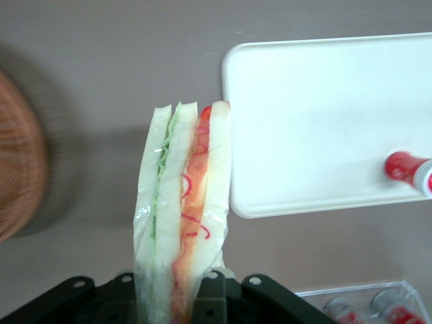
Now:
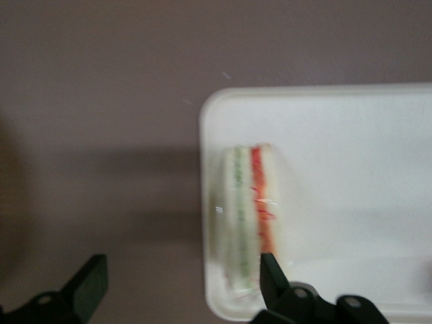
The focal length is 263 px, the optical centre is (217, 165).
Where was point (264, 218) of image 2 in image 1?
moved
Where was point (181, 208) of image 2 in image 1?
hidden
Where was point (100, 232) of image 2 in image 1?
hidden
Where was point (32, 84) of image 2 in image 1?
[82, 43]
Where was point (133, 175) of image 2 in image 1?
hidden
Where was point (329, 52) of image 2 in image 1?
[314, 13]
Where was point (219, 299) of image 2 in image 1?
[240, 203]
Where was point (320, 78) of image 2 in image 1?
[308, 34]
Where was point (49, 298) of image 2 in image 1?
on the gripper
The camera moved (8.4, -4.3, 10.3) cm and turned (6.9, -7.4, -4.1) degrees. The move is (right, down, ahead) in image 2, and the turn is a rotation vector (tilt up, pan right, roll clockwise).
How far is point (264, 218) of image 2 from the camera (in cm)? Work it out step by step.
Same point in image 1: it moved, so can't triangulate
Depth ≈ 24.6 cm
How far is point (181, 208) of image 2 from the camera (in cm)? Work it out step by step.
Same point in image 1: hidden, so can't triangulate
Depth ≈ 30.6 cm
